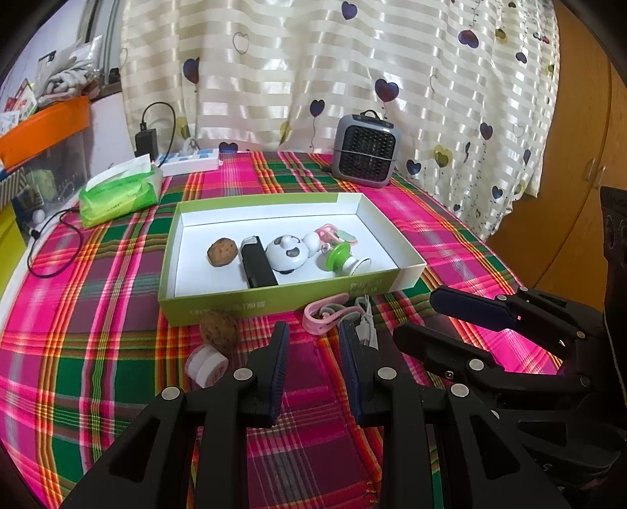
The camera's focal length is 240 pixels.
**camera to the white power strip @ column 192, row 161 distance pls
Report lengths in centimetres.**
The camera is 38.3 centimetres from the white power strip @ column 192, row 161.

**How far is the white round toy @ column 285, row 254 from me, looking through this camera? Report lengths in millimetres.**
That's 226 millimetres.

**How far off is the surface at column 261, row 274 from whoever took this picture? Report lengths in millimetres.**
Roughly 195 millimetres.

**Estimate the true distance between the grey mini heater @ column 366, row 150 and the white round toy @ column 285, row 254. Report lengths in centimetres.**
About 28.5 centimetres apart.

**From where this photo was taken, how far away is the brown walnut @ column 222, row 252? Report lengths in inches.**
I'd estimate 8.4 inches.

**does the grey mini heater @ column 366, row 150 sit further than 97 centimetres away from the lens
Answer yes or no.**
No.

